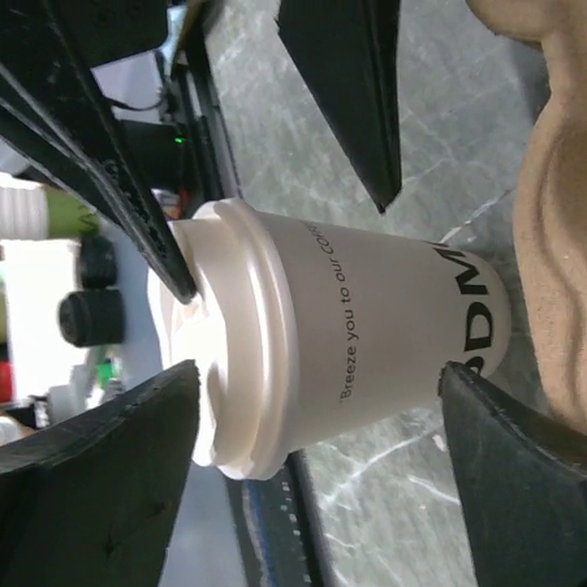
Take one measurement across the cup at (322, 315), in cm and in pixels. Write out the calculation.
Physical size: about 7.2 cm
Opposite edges: (278, 216), (370, 422)
Size in the image = sqrt((370 - 278)^2 + (422 - 216)^2) = 226 px
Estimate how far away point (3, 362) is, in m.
2.290
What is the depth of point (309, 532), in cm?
36.6
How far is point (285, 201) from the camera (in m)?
0.359
